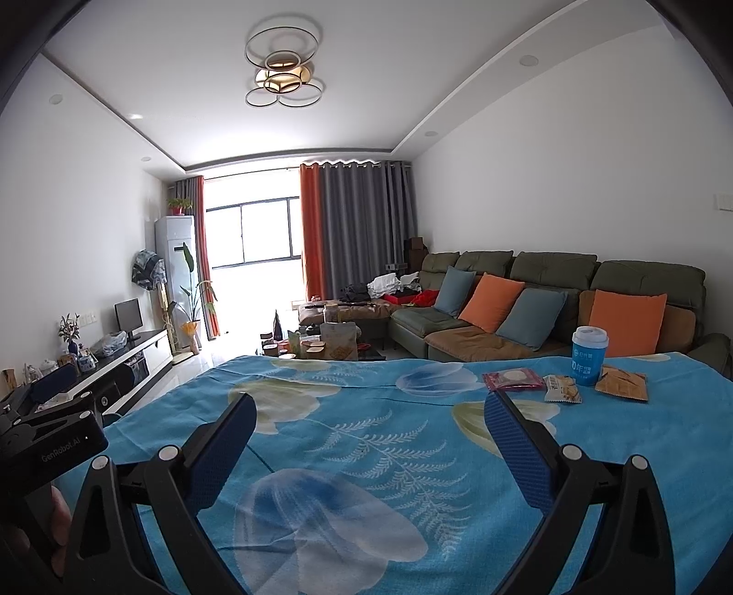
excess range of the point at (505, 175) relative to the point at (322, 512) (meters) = 1.80
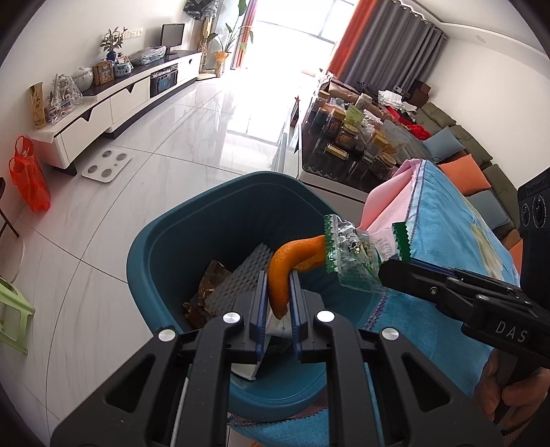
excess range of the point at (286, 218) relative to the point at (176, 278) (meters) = 0.04
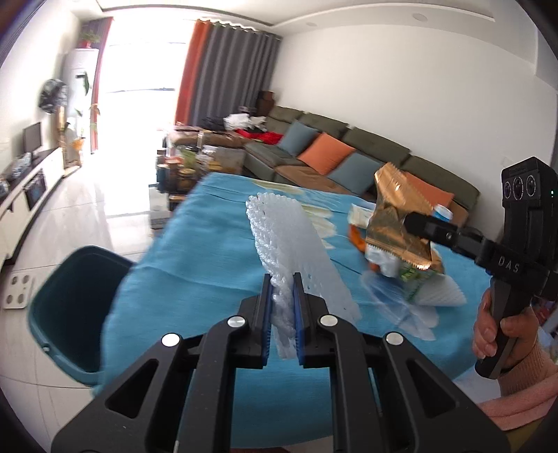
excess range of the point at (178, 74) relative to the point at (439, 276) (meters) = 2.25
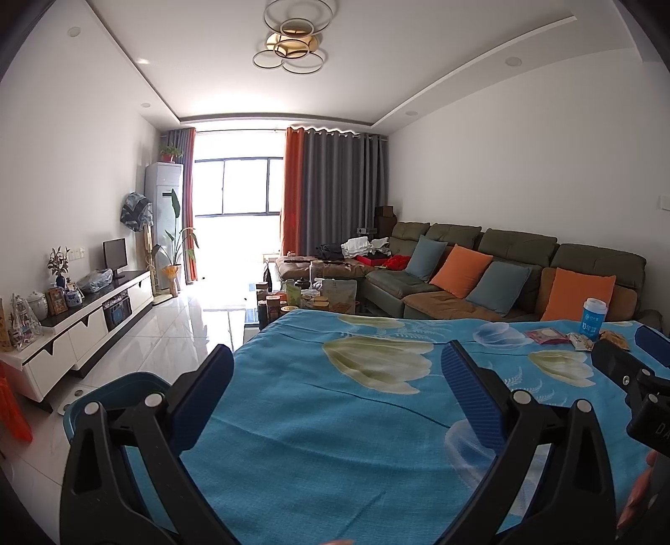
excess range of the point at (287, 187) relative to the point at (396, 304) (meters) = 1.60
